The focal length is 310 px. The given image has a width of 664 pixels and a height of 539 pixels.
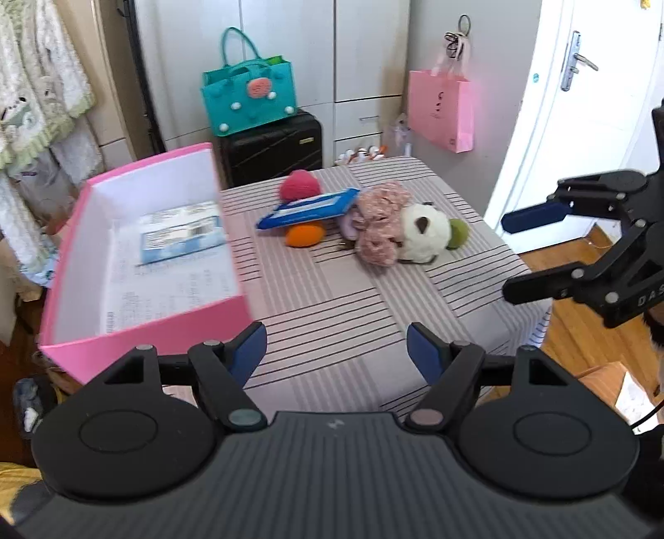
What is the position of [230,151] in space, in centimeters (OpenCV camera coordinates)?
(-33.3, -33.8, 92.0)

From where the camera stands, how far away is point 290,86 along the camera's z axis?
89.7cm

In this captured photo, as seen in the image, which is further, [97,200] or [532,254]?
[532,254]

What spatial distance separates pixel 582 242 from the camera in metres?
1.38

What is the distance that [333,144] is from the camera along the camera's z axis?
1337 mm

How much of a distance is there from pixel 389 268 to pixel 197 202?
0.30m

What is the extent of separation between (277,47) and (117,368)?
1.17 metres

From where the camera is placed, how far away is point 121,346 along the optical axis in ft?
0.66

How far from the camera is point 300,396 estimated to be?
0.27m

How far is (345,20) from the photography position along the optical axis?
932mm

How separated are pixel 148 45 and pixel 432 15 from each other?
1051mm

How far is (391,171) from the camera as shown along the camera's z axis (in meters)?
0.55

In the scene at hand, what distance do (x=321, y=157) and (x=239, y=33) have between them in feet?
1.83

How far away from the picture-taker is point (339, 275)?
1.239ft

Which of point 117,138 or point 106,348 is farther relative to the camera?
point 117,138

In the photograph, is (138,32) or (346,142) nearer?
(138,32)

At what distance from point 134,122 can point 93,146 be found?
0.22m

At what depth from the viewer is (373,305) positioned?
0.35 metres

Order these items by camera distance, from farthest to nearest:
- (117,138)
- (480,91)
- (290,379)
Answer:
(117,138), (480,91), (290,379)

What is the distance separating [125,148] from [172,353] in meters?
1.19

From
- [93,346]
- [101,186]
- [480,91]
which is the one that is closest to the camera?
[93,346]

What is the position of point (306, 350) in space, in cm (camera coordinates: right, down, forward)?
(-2.9, 9.7, 30.9)

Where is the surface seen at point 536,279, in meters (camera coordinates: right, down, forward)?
(0.153, 0.018, 0.198)
